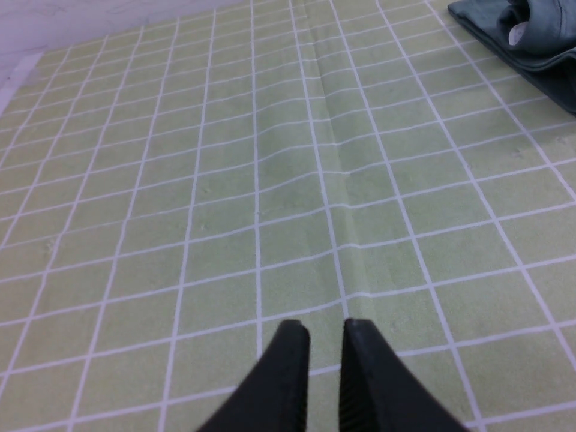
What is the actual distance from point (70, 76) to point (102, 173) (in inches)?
9.61

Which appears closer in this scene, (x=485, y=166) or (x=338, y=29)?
(x=485, y=166)

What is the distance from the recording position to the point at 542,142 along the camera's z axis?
0.35 m

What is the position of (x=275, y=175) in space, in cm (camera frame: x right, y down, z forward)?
(-0.9, -2.9, 38.8)

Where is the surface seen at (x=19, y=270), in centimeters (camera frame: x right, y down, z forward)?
(-17.9, 3.6, 37.3)

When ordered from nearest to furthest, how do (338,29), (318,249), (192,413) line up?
(192,413) → (318,249) → (338,29)

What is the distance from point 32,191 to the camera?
0.45 m

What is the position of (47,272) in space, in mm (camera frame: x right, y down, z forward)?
(-157, 37, 365)

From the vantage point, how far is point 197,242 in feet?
1.16

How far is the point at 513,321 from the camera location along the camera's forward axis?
251 mm

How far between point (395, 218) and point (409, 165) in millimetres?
53

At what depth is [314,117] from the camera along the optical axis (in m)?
0.44

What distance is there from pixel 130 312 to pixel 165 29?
472 millimetres

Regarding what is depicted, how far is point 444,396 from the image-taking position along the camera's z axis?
0.23m

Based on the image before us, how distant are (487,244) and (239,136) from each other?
0.23 metres

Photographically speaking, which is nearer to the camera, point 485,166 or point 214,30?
point 485,166

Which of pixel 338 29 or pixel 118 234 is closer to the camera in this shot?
pixel 118 234

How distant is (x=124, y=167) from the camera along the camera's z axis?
448mm

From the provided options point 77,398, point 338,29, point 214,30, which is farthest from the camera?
point 214,30

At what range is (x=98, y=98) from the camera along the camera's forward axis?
0.57 metres

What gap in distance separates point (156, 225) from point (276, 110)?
0.15m

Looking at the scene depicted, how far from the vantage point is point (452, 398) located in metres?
0.23

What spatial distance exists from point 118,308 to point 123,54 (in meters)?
0.42
